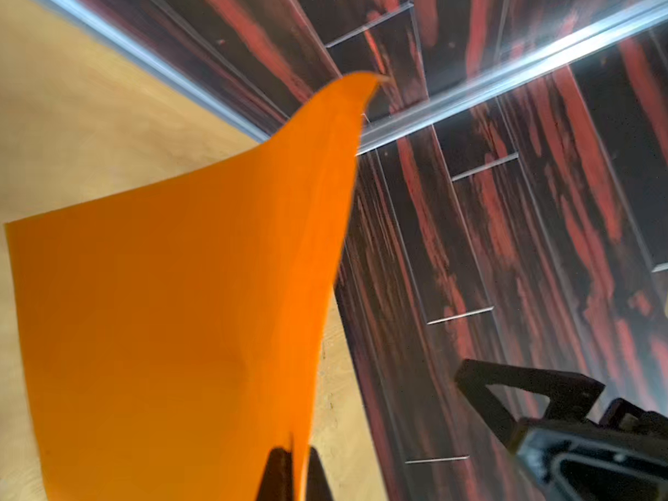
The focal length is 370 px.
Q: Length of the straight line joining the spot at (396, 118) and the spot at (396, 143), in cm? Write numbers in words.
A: Four centimetres
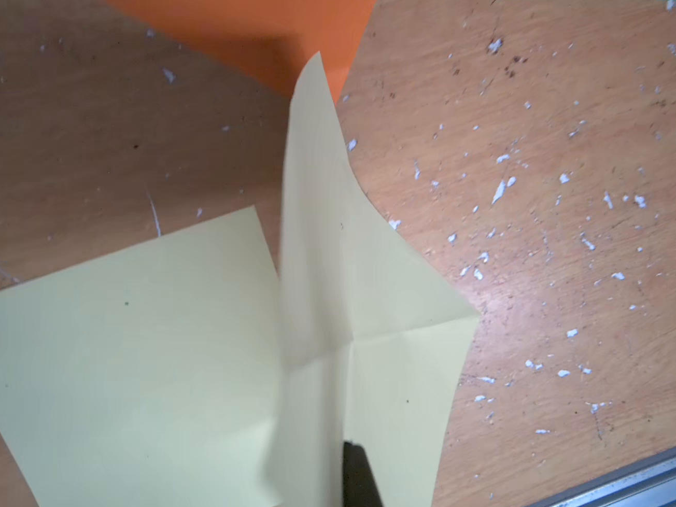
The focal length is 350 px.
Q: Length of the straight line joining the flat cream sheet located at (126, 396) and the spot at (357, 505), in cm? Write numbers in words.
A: Twenty-one centimetres
